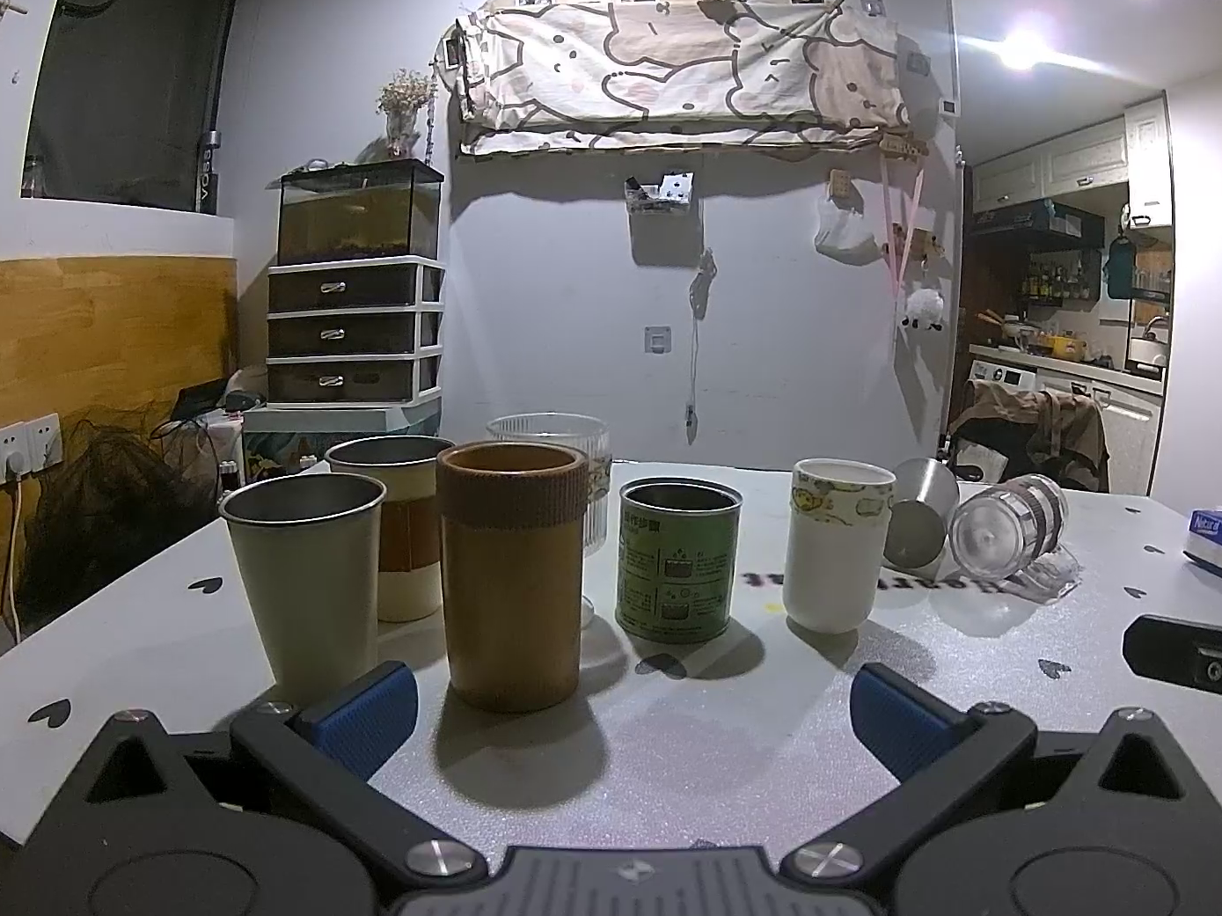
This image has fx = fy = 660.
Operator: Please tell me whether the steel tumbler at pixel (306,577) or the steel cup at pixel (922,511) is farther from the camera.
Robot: steel cup
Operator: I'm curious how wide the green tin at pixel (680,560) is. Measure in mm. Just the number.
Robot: 69
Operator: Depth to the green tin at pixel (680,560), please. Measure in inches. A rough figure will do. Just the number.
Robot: 15
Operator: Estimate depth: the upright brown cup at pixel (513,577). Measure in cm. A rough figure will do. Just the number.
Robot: 29
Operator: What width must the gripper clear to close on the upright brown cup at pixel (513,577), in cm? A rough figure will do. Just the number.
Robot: 7
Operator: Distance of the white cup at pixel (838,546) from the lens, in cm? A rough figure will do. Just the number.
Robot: 37
